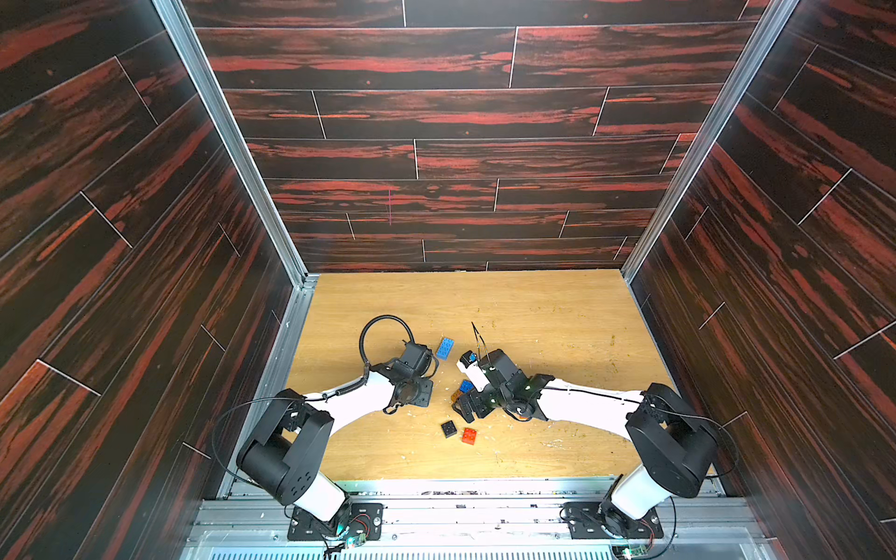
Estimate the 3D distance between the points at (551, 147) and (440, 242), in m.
0.434
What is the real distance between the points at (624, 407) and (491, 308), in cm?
66.7
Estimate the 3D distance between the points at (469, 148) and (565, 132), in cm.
24.1
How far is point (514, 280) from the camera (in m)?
1.214
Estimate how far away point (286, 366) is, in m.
1.026
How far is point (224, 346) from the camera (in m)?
0.857
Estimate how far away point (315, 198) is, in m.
0.996
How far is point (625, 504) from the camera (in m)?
0.621
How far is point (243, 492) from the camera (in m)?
0.822
